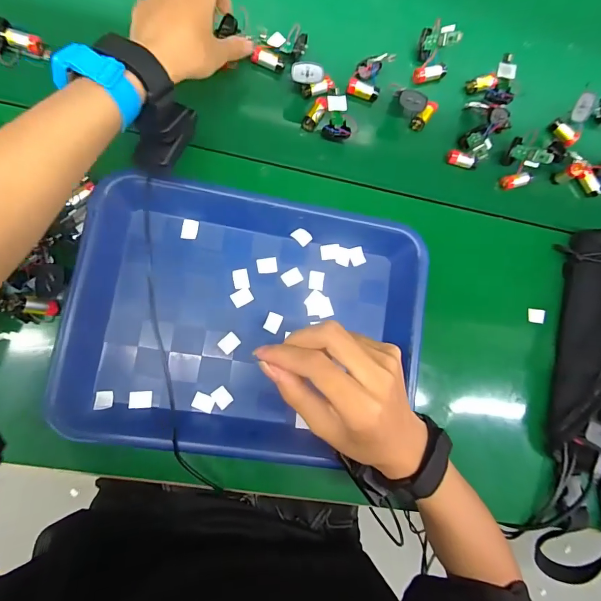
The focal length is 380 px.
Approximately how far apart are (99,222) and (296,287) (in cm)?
20.0

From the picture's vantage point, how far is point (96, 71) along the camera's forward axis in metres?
0.27

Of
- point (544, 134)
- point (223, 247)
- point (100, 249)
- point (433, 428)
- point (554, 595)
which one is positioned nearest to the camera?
point (433, 428)

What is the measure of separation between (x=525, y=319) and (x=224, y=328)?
1.147 ft

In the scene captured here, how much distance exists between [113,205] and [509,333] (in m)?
0.46

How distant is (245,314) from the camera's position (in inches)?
15.50

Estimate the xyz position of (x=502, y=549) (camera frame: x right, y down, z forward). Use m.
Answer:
(0.187, 0.229, 0.351)

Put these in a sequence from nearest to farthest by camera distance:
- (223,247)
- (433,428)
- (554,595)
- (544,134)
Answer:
(433,428) < (223,247) < (544,134) < (554,595)

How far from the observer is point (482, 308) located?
0.47 metres

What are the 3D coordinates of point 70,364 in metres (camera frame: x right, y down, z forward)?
(-0.208, 0.058, 0.343)

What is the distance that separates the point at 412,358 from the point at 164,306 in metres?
0.26

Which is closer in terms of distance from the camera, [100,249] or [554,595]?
[100,249]

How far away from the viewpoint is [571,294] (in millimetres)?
453

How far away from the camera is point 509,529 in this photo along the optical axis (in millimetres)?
424

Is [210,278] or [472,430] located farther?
[472,430]

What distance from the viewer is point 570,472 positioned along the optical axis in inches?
16.64

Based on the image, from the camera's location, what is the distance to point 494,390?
1.469ft

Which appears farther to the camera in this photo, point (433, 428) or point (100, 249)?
point (100, 249)

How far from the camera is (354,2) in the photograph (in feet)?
1.57

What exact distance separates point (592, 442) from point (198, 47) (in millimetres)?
534

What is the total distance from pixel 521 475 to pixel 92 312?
48.7 cm

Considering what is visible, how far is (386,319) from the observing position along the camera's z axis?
417mm

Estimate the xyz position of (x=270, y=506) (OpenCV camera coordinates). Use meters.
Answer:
(-0.034, 0.233, 0.431)
